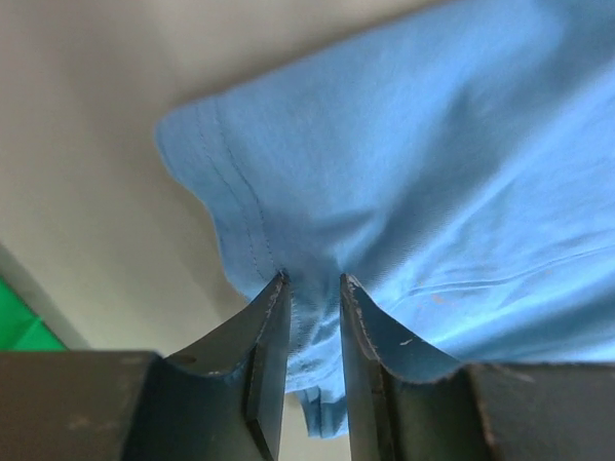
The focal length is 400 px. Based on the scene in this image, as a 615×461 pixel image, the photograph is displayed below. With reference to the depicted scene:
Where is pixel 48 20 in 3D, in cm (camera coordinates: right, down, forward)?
(-8.4, -6.8, 13.0)

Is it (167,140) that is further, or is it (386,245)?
(386,245)

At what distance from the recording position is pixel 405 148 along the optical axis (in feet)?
0.499

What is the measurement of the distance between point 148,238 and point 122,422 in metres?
0.148

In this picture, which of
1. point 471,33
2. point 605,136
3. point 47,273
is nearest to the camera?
point 471,33

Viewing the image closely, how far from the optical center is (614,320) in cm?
19.4

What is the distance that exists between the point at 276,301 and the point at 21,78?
0.385 feet

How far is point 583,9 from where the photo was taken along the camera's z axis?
0.433 feet

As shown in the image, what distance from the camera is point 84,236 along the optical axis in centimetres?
16.8

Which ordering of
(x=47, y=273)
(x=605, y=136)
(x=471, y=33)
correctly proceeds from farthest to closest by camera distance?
1. (x=47, y=273)
2. (x=605, y=136)
3. (x=471, y=33)

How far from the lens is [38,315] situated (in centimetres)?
18.4

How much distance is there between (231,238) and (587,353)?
188 mm

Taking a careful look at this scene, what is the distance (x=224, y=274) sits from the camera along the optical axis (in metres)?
0.181

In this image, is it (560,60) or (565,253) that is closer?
(560,60)

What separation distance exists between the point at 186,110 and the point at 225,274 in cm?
6.9

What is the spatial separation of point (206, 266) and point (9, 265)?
0.277 ft

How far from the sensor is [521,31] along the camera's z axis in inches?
5.31

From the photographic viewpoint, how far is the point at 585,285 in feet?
0.619

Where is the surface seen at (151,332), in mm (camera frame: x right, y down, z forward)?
(-76, 50, 195)

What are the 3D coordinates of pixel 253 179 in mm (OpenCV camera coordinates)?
(-21, -19, 152)

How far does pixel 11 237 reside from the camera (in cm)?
16.6

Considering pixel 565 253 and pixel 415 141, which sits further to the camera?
pixel 565 253

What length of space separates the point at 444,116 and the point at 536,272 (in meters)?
0.088
